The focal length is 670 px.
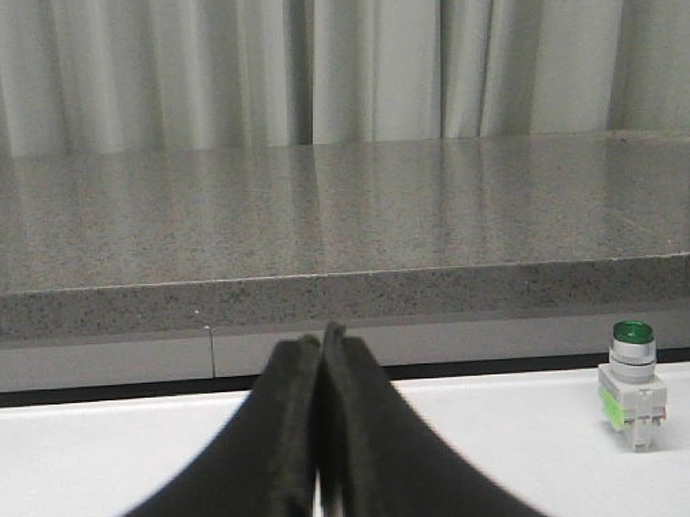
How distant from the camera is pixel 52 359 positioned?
1.731 ft

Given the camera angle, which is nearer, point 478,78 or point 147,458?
point 147,458

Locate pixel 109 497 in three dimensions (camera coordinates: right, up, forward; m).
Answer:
(-0.149, -0.150, 0.428)

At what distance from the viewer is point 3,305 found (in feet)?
1.648

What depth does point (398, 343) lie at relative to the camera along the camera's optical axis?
548mm

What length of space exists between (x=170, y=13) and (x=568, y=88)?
67.5 cm

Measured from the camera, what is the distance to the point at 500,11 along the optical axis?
41.76 inches

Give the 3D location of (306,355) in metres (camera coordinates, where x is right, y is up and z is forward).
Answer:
(-0.006, -0.016, 0.112)

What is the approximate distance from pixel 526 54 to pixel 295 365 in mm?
1126

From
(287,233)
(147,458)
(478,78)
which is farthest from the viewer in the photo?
(478,78)

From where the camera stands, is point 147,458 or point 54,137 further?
point 54,137

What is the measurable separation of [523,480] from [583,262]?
0.179 m

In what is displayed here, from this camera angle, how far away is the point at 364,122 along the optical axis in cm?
113.3

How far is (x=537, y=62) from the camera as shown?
1152mm

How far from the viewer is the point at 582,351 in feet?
1.864

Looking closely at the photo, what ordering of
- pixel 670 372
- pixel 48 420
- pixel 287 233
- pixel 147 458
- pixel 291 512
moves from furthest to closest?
1. pixel 287 233
2. pixel 670 372
3. pixel 48 420
4. pixel 147 458
5. pixel 291 512

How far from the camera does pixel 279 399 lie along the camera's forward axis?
0.320 ft

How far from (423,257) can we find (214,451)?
1.548ft

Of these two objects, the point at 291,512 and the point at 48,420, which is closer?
the point at 291,512

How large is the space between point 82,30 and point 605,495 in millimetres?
976

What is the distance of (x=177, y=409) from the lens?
0.523m

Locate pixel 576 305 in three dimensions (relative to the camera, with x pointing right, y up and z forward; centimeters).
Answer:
(18.2, -3.6, 54.2)

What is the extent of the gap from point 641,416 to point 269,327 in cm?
26.5
